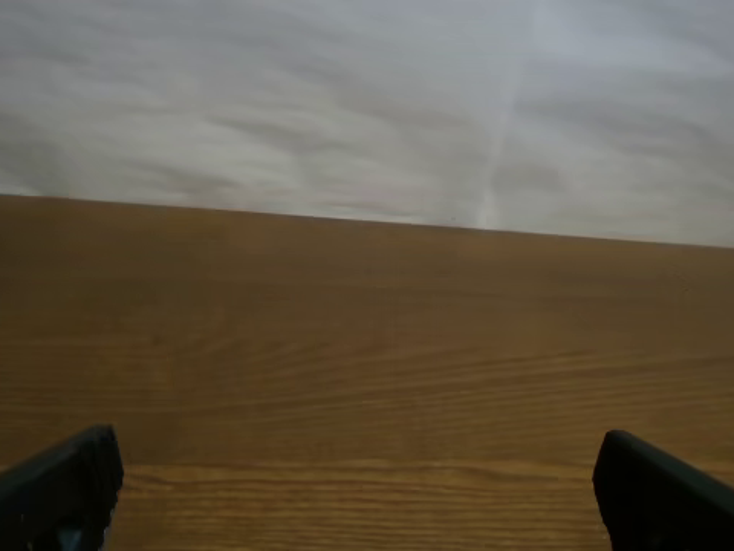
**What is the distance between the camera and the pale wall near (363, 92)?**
576 millimetres

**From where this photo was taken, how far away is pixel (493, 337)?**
460 millimetres

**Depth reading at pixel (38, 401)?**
314 millimetres

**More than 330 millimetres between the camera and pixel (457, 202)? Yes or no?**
yes

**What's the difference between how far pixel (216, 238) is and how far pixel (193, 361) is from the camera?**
182 millimetres

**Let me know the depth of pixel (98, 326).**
389 millimetres

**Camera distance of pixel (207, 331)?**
404 millimetres

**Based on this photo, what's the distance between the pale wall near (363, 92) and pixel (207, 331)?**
335 millimetres

